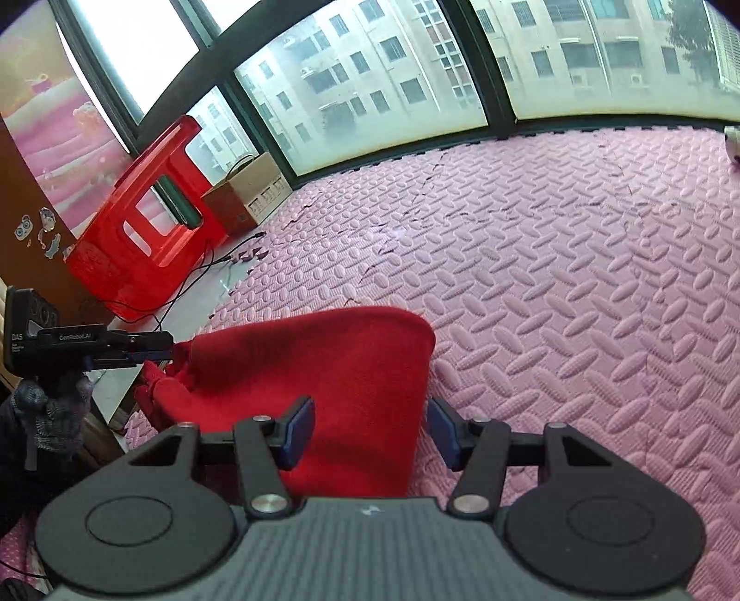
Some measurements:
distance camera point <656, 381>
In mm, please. Roughly 161 mm.
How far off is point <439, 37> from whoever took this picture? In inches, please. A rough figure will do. Roughly 19 in.
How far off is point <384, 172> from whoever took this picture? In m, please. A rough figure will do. Roughly 0.64 m.
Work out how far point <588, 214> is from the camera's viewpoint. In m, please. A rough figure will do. Roughly 0.30 m.
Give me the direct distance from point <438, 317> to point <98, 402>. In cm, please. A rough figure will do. Roughly 71 cm.
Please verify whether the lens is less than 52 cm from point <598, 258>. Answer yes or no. Yes.
